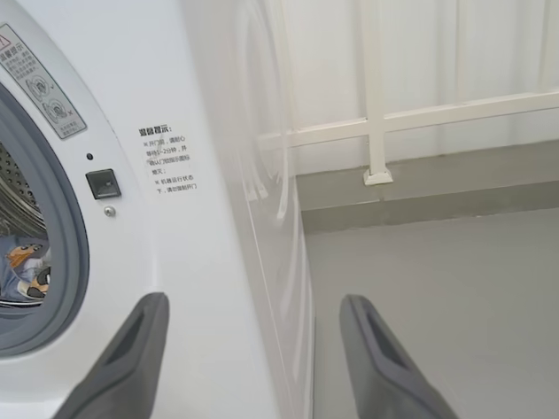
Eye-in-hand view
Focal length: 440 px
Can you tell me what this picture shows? A gripper's two dark fingers reach toward a white front-loading laundry machine with colorful fabric inside, next to a grey floor and a white railing.
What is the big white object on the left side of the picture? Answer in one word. Washer
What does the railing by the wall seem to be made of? White-painted metal
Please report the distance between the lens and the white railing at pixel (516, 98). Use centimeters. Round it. 99
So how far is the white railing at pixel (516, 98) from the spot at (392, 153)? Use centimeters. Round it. 29
